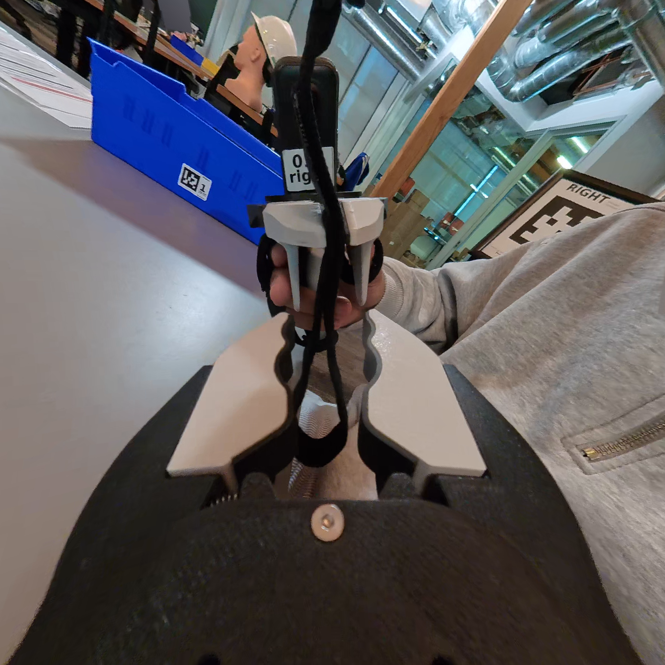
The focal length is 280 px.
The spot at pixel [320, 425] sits 23 cm from the camera.
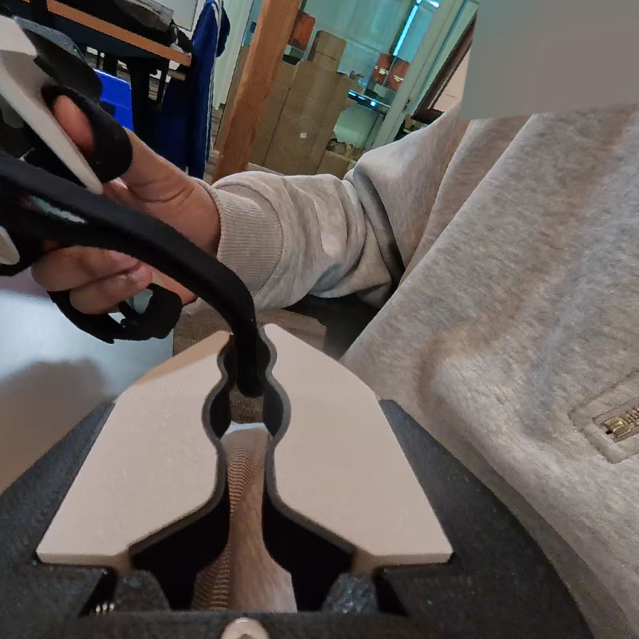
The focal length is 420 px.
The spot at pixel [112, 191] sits 21 cm from the camera.
